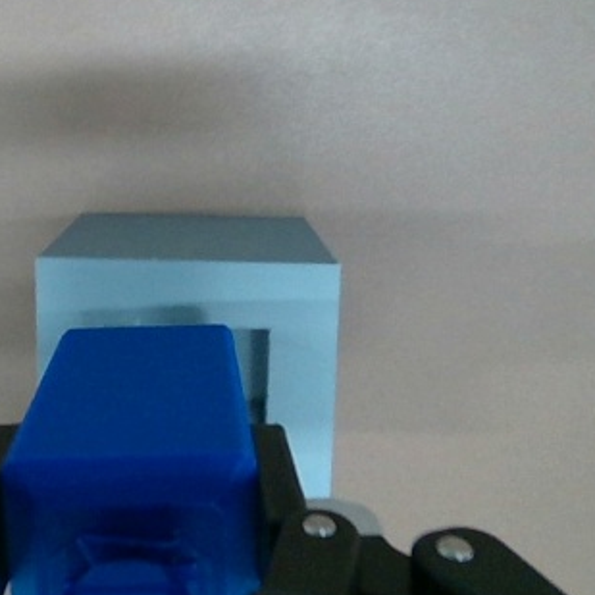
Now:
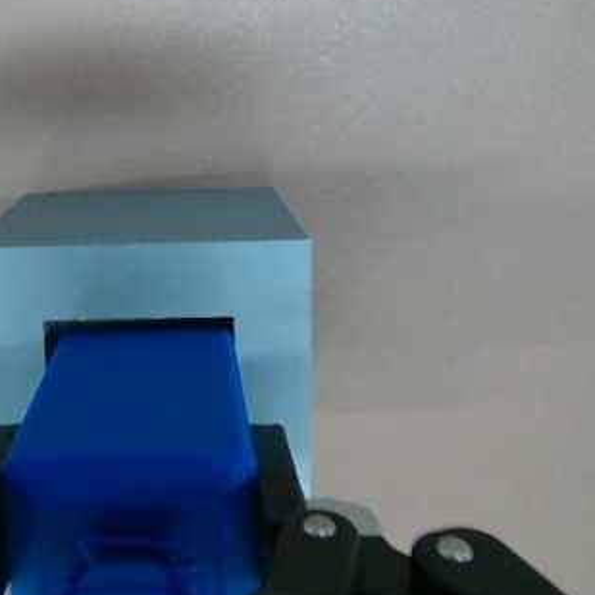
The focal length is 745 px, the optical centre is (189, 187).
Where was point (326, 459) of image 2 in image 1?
[343, 474]
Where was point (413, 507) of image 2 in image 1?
[419, 526]
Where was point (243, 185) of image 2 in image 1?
[290, 216]
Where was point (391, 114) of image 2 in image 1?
[430, 164]
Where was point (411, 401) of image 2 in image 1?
[426, 427]
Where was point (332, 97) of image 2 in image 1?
[378, 143]
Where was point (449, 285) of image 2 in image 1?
[470, 324]
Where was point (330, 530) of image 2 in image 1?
on the gripper
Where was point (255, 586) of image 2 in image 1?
on the gripper
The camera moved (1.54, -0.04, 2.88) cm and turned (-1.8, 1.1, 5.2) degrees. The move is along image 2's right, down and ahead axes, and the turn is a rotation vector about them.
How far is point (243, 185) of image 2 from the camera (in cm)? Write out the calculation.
Match in image 1: (290, 216)
Lens distortion: small
Corrected for the turn = (290, 216) rotated by (1.8, -1.1, -5.2) degrees = (277, 184)
Shift in x = 277 - 243 = 34 px
Pixels from centre = 277 - 189 = 88 px
Depth = (focal length * move right - pixels from centre * move ahead) / shift = (745 * 1.54 - 88 * 2.88) / 34 = (1147.3 - 253.44) / 34 = 893.86 / 34 = 26.3 cm
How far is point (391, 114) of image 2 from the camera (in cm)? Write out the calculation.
Match in image 1: (430, 164)
Lens distortion: small
Corrected for the turn = (430, 164) rotated by (1.8, -1.1, -5.2) degrees = (411, 120)
Shift in x = 411 - 391 = 20 px
Pixels from centre = 411 - 189 = 222 px
Depth = (focal length * move right - pixels from centre * move ahead) / shift = (745 * 1.54 - 222 * 2.88) / 20 = (1147.3 - 639.36) / 20 = 507.94 / 20 = 25.4 cm
